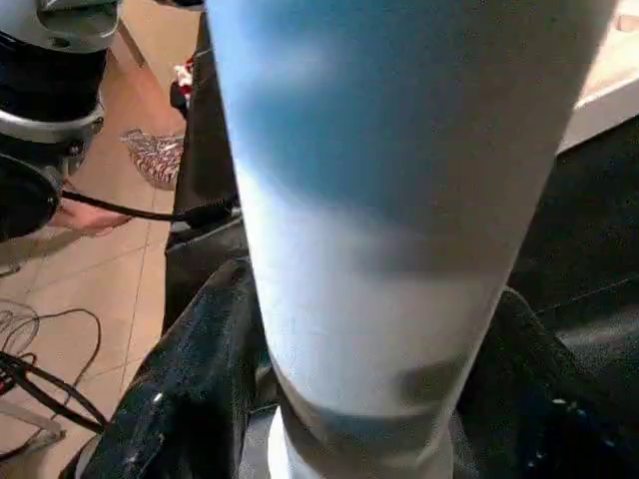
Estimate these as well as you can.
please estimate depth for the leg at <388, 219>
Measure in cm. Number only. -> 4.9
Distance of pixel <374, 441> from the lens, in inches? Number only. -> 3.1
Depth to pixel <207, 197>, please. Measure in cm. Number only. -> 38.7
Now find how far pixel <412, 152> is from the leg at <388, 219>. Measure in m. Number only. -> 0.009
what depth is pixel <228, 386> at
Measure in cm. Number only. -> 6.2
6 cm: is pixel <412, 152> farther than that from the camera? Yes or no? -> no
